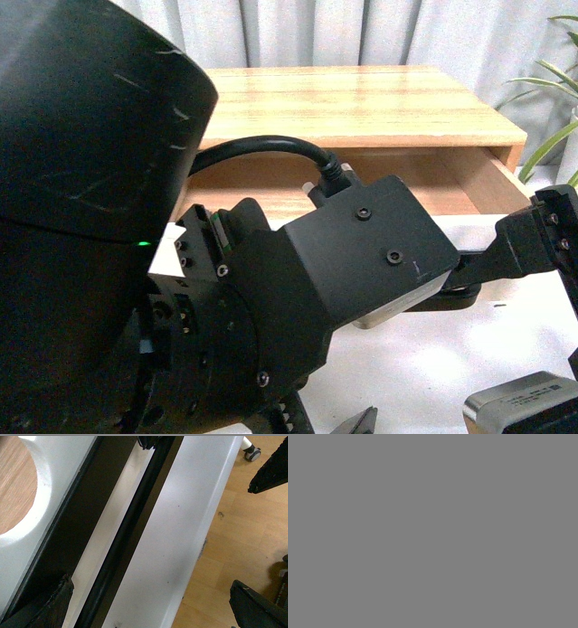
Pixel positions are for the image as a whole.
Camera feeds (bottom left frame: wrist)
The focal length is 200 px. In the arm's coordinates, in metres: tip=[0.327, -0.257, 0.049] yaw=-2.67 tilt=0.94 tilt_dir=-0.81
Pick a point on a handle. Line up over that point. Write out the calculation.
Handle: pixel (121, 549)
Where the gripper would land: (180, 597)
Error right in the image ≈ -0.011 m
Error up in the image ≈ 0.014 m
Image right, in the arm's axes = (cos(yaw), sin(yaw)) = (cos(-2.67), sin(-2.67)) = (-0.891, -0.454)
Image up, in the arm's axes = (-sin(yaw), cos(yaw)) = (0.454, -0.891)
Move = error right * image right + error up * image up = -0.011 * (-0.891, -0.454) + 0.014 * (0.454, -0.891) = (0.016, -0.007) m
Goal = tip + move = (0.327, -0.257) + (0.016, -0.007) = (0.343, -0.264) m
Length of the move = sqrt(0.016^2 + (-0.007)^2) = 0.017 m
Lined up to begin with (within 0.02 m)? 0.017 < 0.02, so yes
